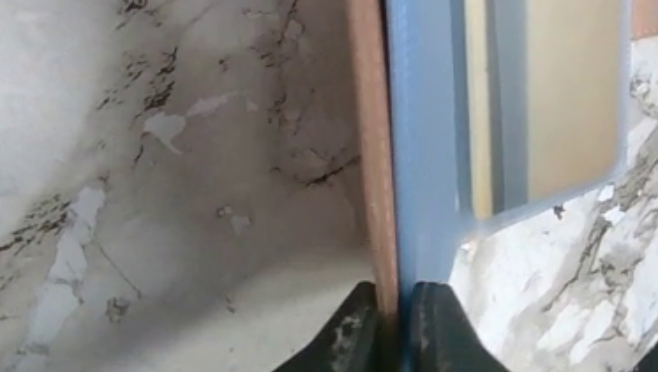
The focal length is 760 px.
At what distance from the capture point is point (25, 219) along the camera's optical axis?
0.489ft

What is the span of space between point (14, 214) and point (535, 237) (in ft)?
0.492

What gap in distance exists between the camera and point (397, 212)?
0.440ft

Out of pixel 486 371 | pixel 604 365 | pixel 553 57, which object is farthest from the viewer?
pixel 604 365

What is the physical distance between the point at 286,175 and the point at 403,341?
76mm

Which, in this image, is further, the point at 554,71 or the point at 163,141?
the point at 554,71

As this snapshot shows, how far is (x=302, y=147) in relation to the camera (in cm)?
17.9

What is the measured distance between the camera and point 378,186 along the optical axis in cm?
13.2

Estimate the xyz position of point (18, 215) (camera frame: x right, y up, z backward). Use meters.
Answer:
(-0.056, -0.006, -0.148)

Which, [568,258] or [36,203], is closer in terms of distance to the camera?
[36,203]

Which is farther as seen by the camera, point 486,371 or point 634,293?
point 634,293

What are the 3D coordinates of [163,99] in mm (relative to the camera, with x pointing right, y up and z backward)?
(-32, 17, -158)

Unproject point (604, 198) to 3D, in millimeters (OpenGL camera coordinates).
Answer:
(94, -4, -251)

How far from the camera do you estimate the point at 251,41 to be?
6.52 inches

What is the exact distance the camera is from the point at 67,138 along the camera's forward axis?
15.0 cm

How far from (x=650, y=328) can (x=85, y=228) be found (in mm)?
226

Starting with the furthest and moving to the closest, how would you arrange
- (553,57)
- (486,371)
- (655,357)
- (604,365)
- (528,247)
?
1. (655,357)
2. (604,365)
3. (528,247)
4. (553,57)
5. (486,371)

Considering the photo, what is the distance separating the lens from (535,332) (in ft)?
0.810

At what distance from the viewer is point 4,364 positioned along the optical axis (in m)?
0.153

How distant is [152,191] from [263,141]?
0.026 m

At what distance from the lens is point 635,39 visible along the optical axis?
242 mm

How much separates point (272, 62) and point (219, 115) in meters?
0.017

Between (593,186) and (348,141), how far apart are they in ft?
0.293
